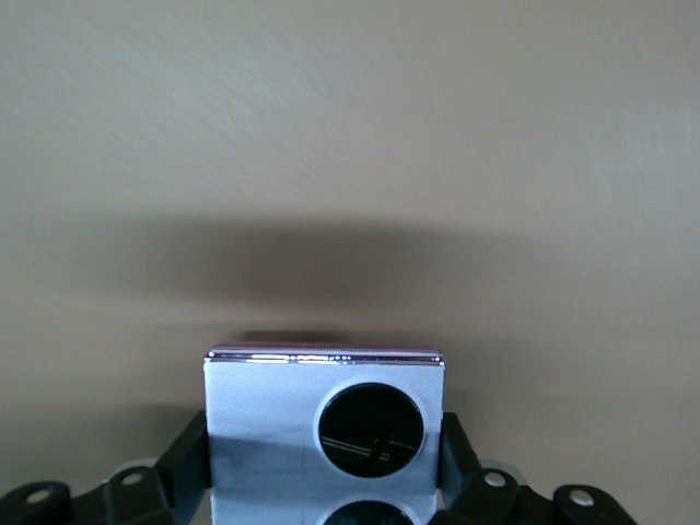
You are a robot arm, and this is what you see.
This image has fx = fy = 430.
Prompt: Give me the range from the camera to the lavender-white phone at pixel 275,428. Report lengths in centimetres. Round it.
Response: 13 cm.

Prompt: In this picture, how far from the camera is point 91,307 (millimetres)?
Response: 151 mm.

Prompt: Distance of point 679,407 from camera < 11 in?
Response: Yes.

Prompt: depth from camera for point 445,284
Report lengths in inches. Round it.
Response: 7 in.

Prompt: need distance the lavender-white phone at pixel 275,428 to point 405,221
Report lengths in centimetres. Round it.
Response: 9 cm.

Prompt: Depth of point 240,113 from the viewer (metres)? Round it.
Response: 0.14 m.

